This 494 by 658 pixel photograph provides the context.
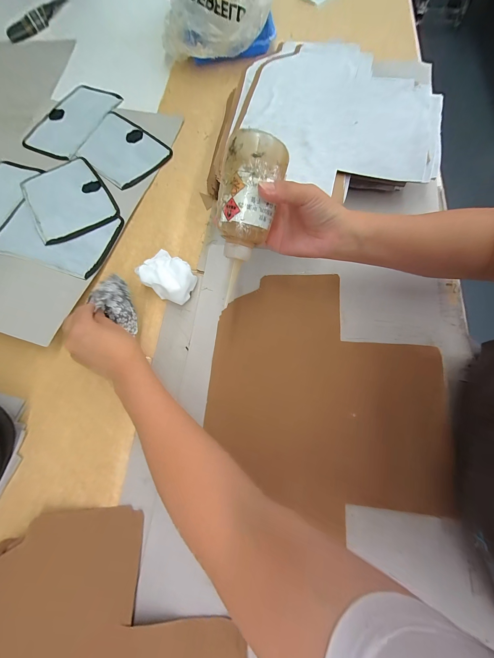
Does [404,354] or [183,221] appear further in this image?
[183,221]

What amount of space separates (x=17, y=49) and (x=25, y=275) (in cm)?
70.8

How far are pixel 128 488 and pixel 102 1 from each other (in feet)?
4.009

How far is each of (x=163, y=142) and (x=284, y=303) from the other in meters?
0.444

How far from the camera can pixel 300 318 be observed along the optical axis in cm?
38.9

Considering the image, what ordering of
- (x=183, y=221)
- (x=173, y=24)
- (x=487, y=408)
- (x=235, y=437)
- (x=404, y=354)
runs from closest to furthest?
(x=487, y=408) → (x=235, y=437) → (x=404, y=354) → (x=183, y=221) → (x=173, y=24)

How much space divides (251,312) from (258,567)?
0.298 metres

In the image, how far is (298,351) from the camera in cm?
38.8

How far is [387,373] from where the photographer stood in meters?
0.362

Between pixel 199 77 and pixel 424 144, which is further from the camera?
pixel 199 77

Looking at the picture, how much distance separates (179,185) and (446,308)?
0.516 metres

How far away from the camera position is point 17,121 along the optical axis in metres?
0.548

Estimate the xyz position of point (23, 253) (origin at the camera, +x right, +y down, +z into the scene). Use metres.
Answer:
(-0.379, -0.128, 0.406)

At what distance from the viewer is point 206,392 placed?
354 millimetres

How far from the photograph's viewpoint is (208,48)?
1.713 ft

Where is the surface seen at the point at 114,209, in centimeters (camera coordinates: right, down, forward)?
(-24.6, -22.4, 44.7)

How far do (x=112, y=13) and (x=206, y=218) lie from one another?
78.4 centimetres

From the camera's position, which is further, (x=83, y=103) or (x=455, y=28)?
(x=455, y=28)

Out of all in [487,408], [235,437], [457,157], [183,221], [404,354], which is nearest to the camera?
[487,408]

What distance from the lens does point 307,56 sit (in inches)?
17.87

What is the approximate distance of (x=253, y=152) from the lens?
0.728 ft

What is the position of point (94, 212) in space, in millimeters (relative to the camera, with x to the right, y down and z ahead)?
(-281, -214, 442)

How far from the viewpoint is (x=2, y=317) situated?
366 millimetres
